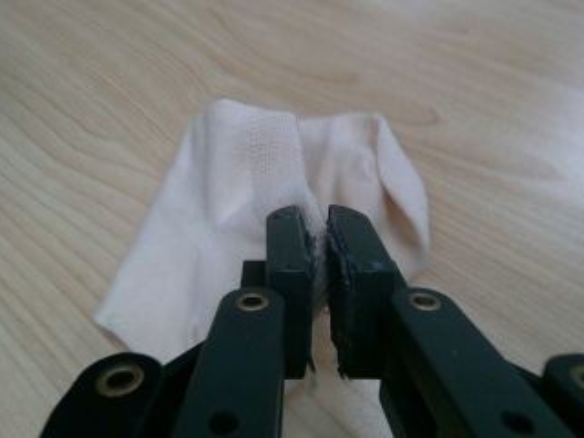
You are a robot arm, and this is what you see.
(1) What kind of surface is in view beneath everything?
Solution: A light wood-grain surface
(2) Calculate the distance from the point at column 384, row 208 to the point at column 334, row 48. In meters, please.
Solution: 0.107
(3) quick q: the point at column 119, row 322 under 0.05 metres from the cam? True or false?
Solution: false
(4) How much is the distance from the crumpled sock at column 234, row 210 to the point at column 108, row 371 (meters)?
Solution: 0.060
(5) camera distance: the point at column 550, row 77 less than the crumpled sock at column 234, row 210? True or false?
Solution: false
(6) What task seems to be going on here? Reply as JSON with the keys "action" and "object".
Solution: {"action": "grasping", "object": "pale piece of fabric"}
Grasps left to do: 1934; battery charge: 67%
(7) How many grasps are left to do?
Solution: There are 1934 grasps left to do.
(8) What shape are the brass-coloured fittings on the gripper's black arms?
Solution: They are round rings with a hole in the middle.
